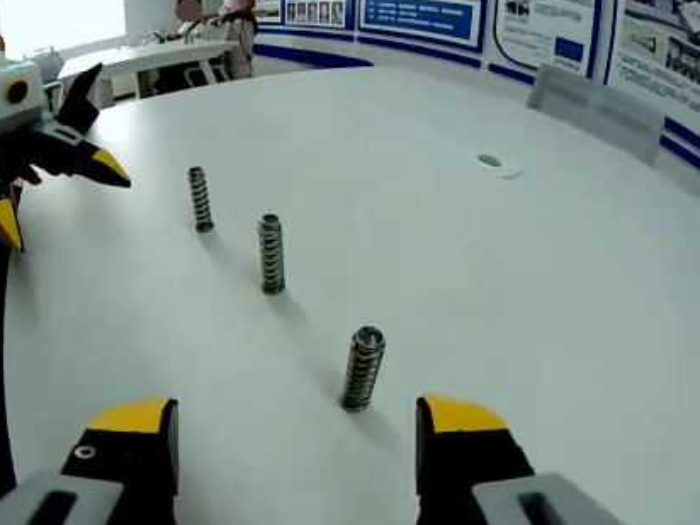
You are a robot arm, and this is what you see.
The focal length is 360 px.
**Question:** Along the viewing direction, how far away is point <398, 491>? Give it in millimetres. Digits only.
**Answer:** 152

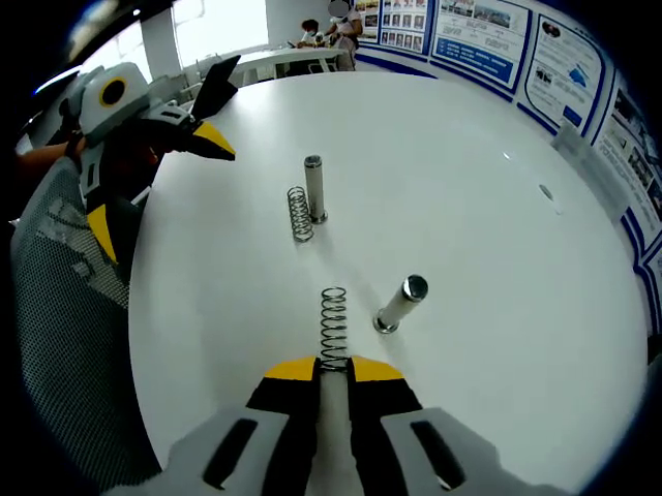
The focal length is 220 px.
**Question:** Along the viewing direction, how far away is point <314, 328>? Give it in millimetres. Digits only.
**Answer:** 134

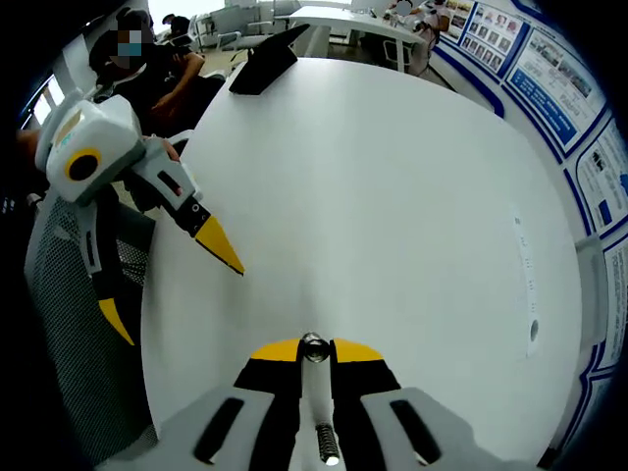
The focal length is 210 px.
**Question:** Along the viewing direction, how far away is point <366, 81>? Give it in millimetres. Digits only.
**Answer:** 350

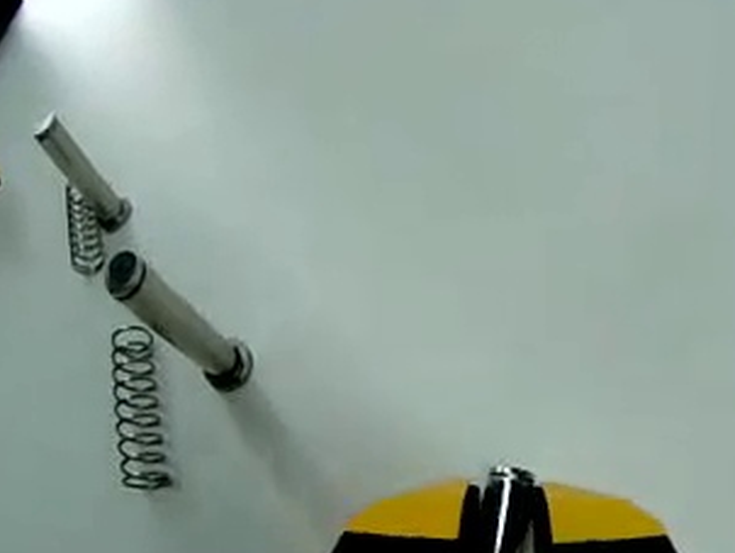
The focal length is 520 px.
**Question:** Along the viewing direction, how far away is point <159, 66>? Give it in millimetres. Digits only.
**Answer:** 273

